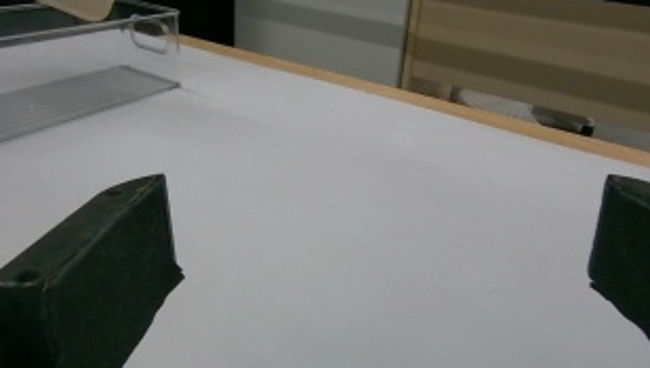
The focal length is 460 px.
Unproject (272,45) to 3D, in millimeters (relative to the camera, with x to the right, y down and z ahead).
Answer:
(-204, -546, 1778)

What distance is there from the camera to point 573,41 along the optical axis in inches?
48.92

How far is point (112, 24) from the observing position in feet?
1.240

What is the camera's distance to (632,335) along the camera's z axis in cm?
21.1

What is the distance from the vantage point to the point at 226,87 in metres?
0.466

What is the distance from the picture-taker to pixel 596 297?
0.760 ft

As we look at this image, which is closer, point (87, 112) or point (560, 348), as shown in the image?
point (560, 348)

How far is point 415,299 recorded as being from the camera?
224mm

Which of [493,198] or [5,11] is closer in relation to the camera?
[493,198]

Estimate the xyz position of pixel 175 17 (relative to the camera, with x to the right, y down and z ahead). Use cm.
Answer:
(-13.9, -15.5, 42.3)

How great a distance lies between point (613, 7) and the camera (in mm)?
1151

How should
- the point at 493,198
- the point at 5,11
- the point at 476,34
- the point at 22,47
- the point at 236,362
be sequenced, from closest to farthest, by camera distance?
the point at 236,362 → the point at 493,198 → the point at 22,47 → the point at 5,11 → the point at 476,34

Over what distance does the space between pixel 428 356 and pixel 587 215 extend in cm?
17.4

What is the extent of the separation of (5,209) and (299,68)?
15.83 inches

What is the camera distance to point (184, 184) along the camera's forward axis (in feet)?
0.997

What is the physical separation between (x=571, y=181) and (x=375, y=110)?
0.600ft

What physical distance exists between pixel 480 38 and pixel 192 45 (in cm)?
100.8

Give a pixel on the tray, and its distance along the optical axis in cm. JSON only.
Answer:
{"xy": [24, 89], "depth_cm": 36.7}
